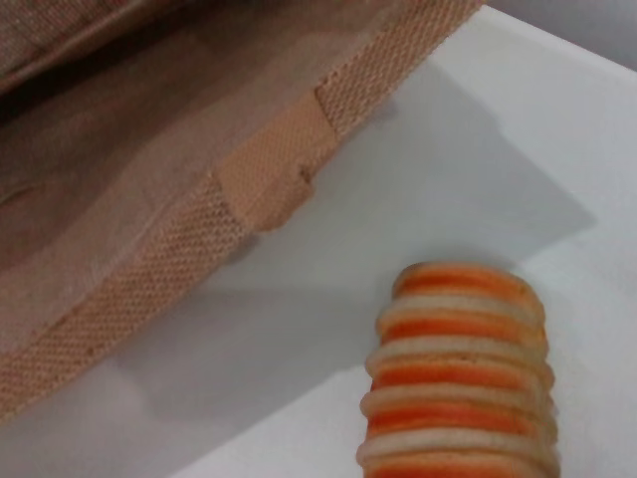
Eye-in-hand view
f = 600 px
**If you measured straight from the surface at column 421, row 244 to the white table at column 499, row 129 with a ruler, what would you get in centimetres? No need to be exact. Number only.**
7

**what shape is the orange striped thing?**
roughly cylindrical with rounded ridges

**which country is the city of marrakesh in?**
marrakesh is in morocco.

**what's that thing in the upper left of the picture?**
it looks like the edge of a brown bag or soft bin.

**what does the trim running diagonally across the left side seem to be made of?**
it seems to be made of coarse woven fabric.

